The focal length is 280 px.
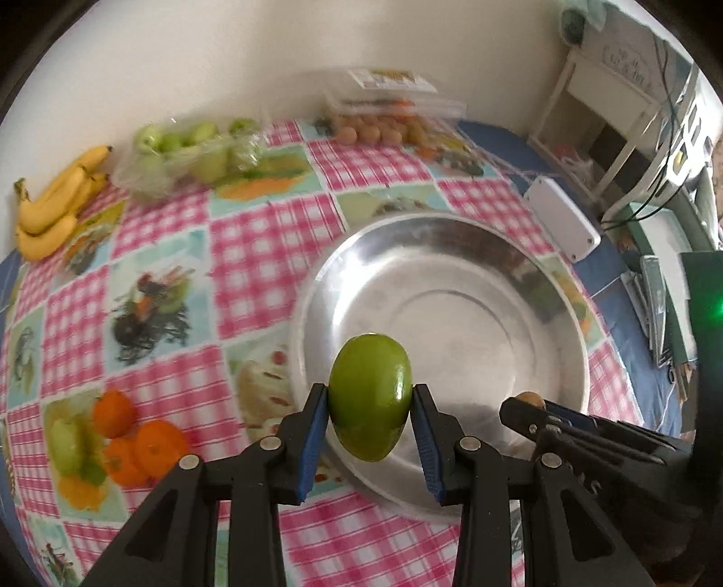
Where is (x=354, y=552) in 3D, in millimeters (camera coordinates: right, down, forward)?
(-7, 150, 130)

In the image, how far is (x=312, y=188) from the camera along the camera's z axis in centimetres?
25.0

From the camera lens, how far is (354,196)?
0.25 m

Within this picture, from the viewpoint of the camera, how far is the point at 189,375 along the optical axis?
0.541ft

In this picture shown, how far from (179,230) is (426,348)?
0.25 metres

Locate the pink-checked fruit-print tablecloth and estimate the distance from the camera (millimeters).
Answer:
(252, 243), 216 millimeters

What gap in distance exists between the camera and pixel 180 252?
0.20 meters

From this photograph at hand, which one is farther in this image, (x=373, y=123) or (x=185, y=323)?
(x=373, y=123)

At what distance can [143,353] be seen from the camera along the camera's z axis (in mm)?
164

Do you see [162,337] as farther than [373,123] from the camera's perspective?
No

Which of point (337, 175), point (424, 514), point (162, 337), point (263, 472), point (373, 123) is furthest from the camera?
point (373, 123)

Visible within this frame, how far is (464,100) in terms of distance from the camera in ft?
1.20

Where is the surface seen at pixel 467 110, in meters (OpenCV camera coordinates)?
(0.191, -0.390, 0.389)

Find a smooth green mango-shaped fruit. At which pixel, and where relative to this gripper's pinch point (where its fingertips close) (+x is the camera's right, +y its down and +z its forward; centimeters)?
[369, 398], offset (0.1, -0.5, -3.0)

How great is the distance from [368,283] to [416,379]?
8.1 centimetres

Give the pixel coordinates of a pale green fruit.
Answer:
(66, 445)

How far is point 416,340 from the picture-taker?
200 mm

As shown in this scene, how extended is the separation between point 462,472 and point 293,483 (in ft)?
0.15

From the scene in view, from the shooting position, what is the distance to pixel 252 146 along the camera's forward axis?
8.67 inches

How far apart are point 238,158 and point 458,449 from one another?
0.972 feet
